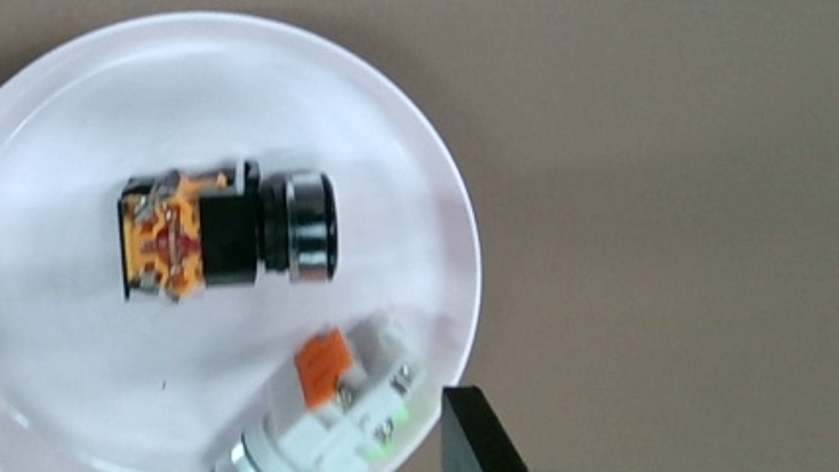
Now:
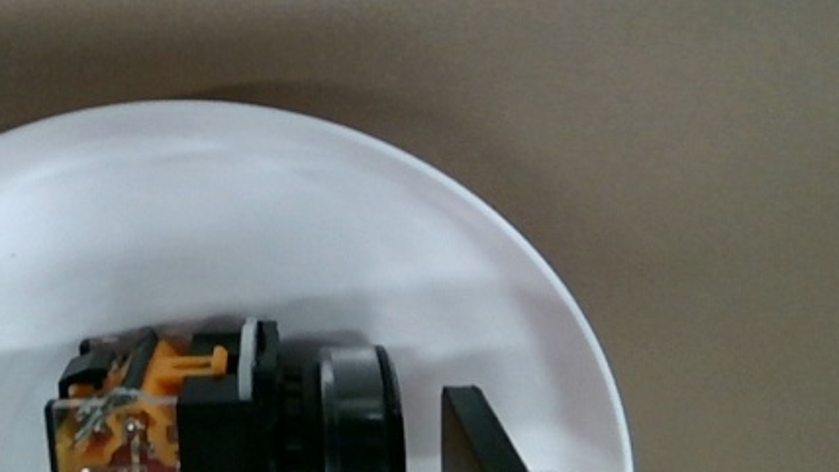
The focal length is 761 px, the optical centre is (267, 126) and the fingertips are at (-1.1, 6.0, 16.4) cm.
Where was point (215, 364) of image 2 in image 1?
[219, 182]
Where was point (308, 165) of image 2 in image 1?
[283, 61]
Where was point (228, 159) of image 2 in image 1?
[228, 55]
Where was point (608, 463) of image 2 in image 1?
[466, 276]
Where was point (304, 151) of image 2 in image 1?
[280, 51]
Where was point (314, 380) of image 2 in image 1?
[281, 192]
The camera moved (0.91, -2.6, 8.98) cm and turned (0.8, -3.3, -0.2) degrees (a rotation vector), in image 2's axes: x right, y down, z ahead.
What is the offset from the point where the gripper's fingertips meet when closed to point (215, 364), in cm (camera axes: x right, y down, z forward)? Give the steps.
Match in image 1: (219, 182)
Lens distortion: small
With the camera's turn undone = (219, 182) rotated by (-0.8, 3.3, 0.2) degrees = (263, 192)
Disparity in y = 192 - 364 = -172 px
Pixels from centre = 192 - 126 = 66 px
Depth = (focal length * move down - pixels from centre * move ahead) / disparity = (761 * (-2.6) - 66 * 8.98) / (-172) = (-1978.6 - 592.68) / (-172) = -2571.28 / (-172) = 14.9 cm
Right of the camera = (x - centre x) * depth / focal length = (215 - 267) * 14.9 / 761 = -1.0 cm
Down from the camera = (y - centre y) * depth / focal length = (364 - 126) * 14.9 / 761 = 4.7 cm
From the fingertips = (right, down, depth) - fingertips = (-1.0, 4.7, 14.9) - (-1.1, 6.0, 16.4) = (0.1, -1.3, -1.5) cm
If I closed now, would that point be between the fingertips? maybe
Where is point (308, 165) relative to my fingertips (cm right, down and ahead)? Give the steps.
Match in image 1: (283, 61)
Lens distortion: small
With the camera's turn undone = (283, 61) rotated by (-0.8, 3.3, 0.2) degrees = (327, 72)
Disparity in y = 72 - 165 = -93 px
Pixels from centre = 72 - 126 = -54 px
Depth = (focal length * move down - pixels from centre * move ahead) / disparity = (761 * (-2.6) - (-54) * 8.98) / (-93) = (-1978.6 - (-484.92)) / (-93) = -1493.68 / (-93) = 16.1 cm
Right of the camera = (x - centre x) * depth / focal length = (308 - 267) * 16.1 / 761 = 0.9 cm
Down from the camera = (y - centre y) * depth / focal length = (165 - 126) * 16.1 / 761 = 0.8 cm
From the fingertips = (right, down, depth) - fingertips = (0.9, 0.8, 16.1) - (-1.1, 6.0, 16.4) = (2.0, -5.2, -0.3) cm
If I closed now, would that point be between the fingertips? no
